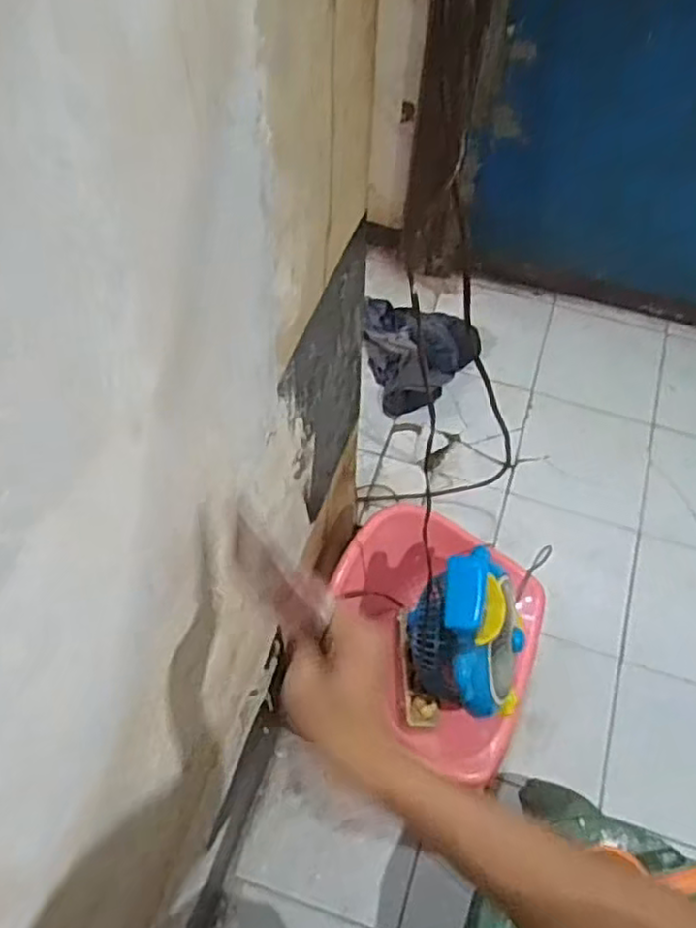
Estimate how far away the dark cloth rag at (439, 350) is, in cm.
177.0
